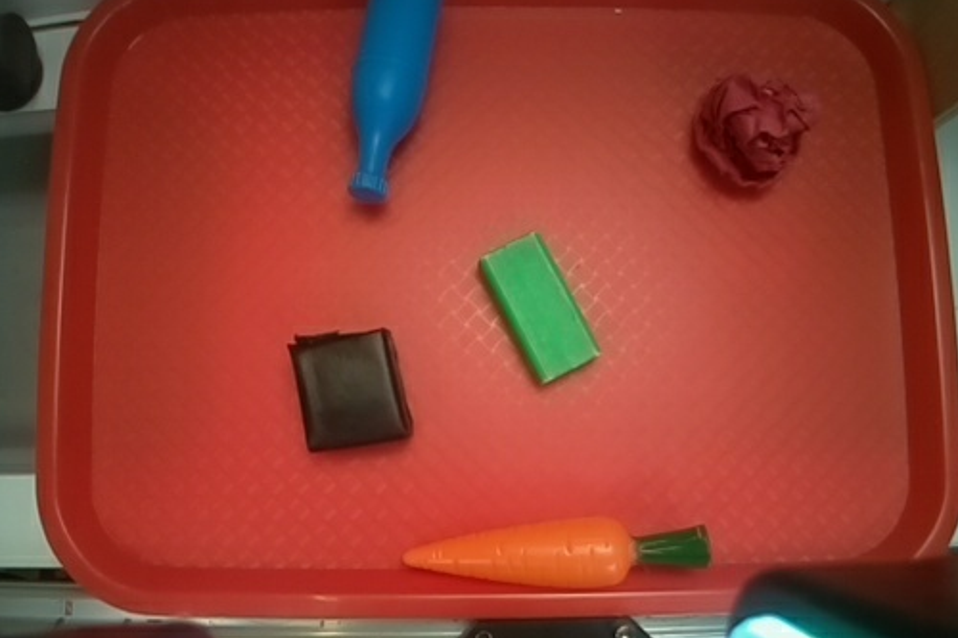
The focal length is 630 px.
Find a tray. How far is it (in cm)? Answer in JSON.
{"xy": [198, 232], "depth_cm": 27.7}
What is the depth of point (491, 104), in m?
0.287
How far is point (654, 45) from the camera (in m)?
0.296
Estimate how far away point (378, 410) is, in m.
0.264
